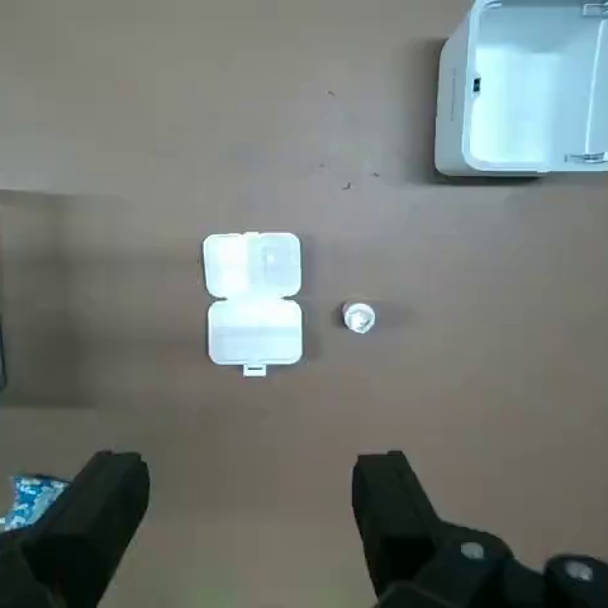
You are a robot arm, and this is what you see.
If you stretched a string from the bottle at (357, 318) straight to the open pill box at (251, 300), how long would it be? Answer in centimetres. 12.6 centimetres
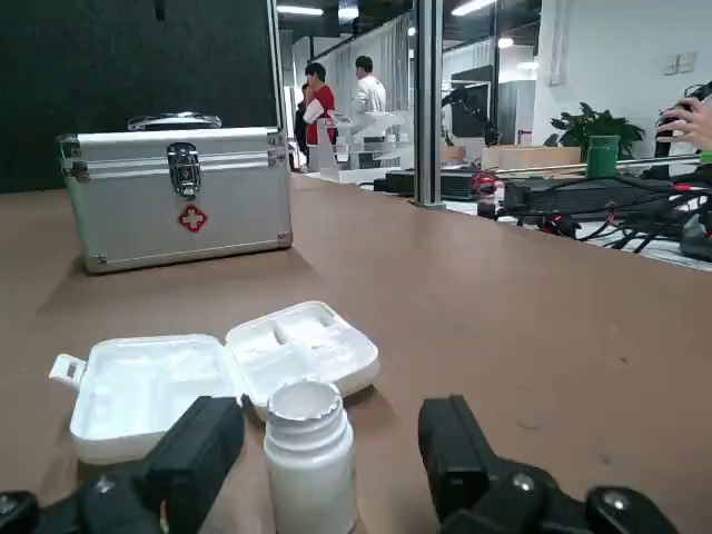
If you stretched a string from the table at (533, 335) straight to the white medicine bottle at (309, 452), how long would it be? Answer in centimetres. 22.2 centimetres
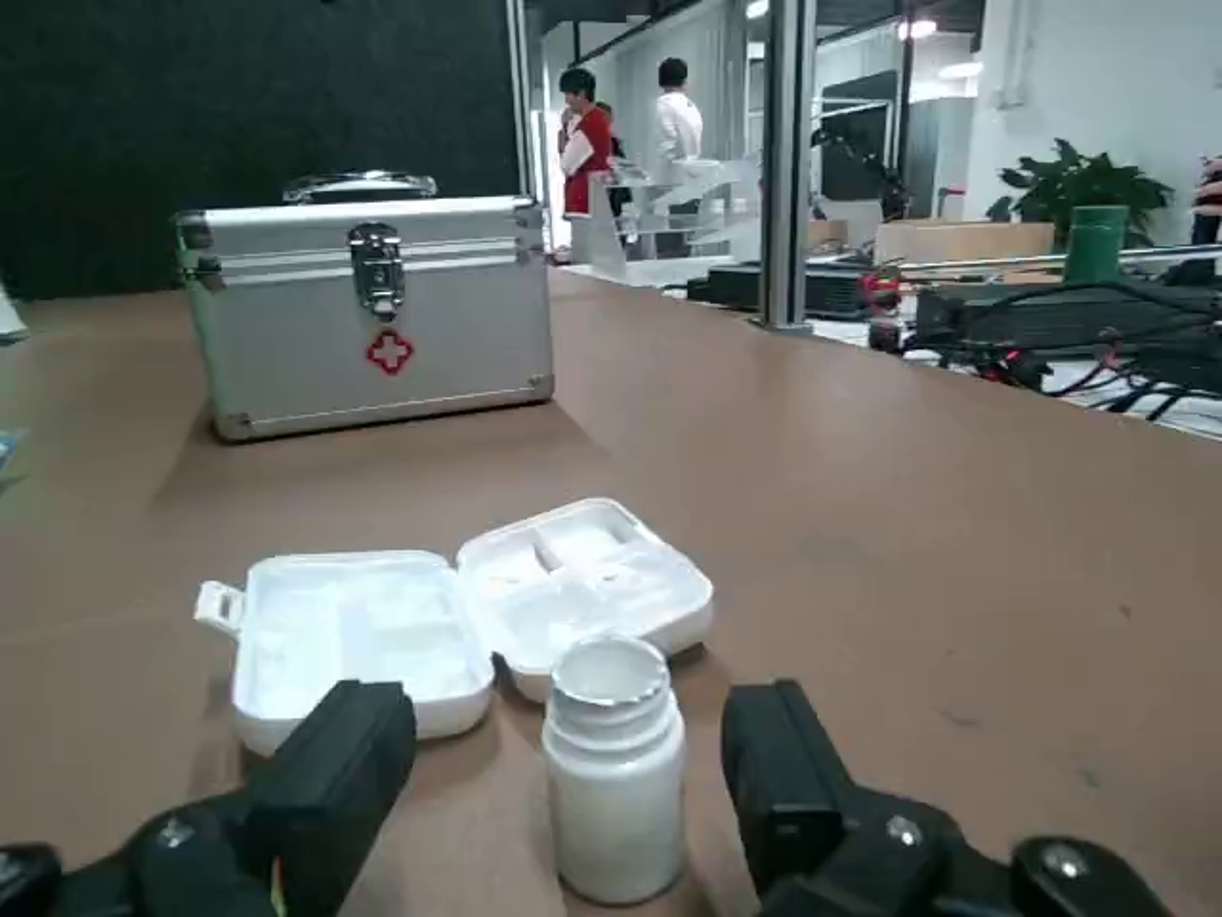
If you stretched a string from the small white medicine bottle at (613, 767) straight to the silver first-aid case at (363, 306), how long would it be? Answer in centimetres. 44.0 centimetres
